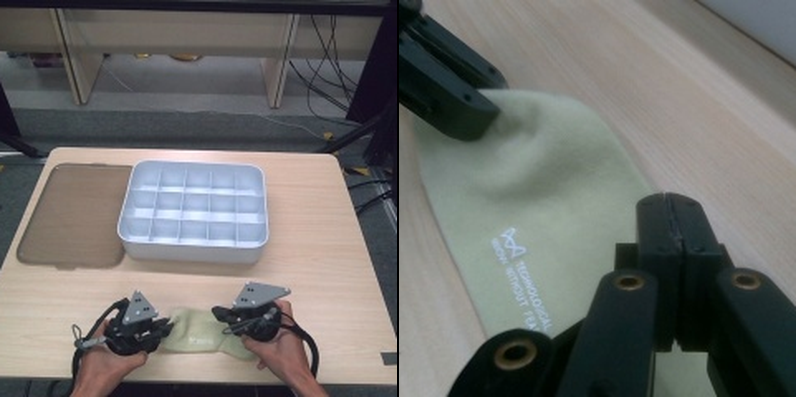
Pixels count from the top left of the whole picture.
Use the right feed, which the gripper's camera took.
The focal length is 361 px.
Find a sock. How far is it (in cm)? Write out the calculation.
Location: (530, 199)
Opposite edges: (447, 246), (631, 164)
Span in pixels = sqrt((631 - 447)^2 + (246 - 164)^2) = 201 px
Physical span ≈ 8.5 cm
Distance from the camera = focal length * physical span / span in pixels = 361 * 8.5 / 201 = 15.3 cm
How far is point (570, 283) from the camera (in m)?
0.132
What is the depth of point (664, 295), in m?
0.072
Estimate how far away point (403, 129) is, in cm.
19.0
